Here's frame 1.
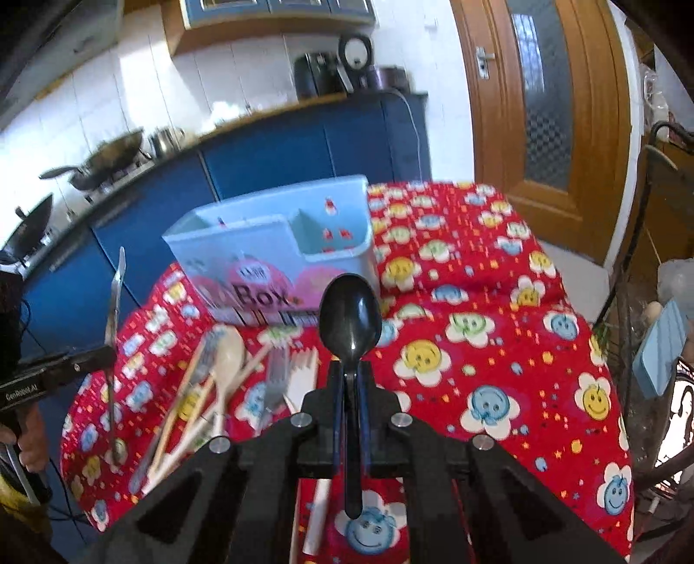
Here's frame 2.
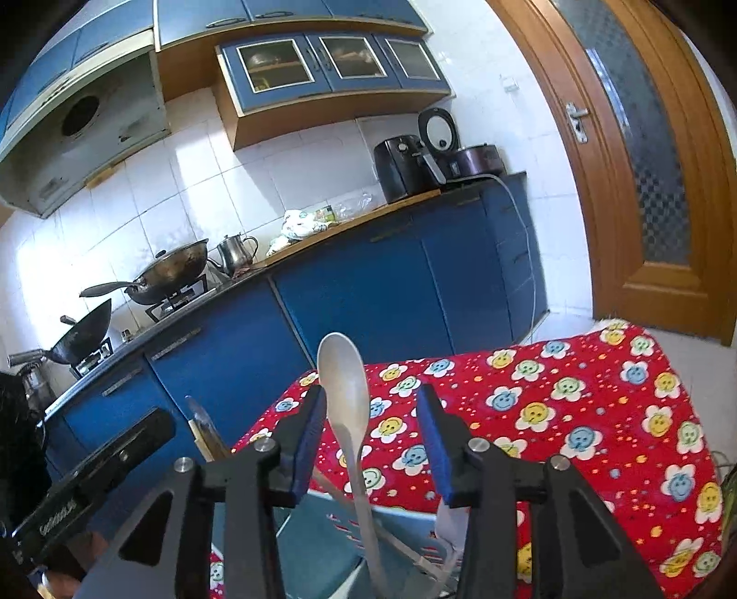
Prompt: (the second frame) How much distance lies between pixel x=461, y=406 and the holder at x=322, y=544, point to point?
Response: 206 millimeters

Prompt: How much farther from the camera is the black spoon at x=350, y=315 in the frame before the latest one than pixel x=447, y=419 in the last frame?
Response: 43 millimeters

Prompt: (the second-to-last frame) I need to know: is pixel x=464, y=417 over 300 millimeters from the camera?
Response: no

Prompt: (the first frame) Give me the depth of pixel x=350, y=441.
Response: 96 millimeters

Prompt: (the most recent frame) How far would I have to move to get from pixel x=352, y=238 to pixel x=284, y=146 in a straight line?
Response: 725 millimeters

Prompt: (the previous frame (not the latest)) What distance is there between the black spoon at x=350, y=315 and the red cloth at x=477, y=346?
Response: 111 millimeters

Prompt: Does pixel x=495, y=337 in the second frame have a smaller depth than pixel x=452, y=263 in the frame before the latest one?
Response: no

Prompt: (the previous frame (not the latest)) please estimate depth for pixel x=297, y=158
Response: 834 millimeters

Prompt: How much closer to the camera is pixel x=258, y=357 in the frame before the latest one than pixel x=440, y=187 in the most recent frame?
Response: 808 millimeters

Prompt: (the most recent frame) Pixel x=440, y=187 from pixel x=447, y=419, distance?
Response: 1118 millimeters

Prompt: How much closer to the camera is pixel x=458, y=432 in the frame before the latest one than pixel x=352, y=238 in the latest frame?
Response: 611 millimeters

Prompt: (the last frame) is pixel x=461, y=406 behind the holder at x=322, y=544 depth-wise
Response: yes

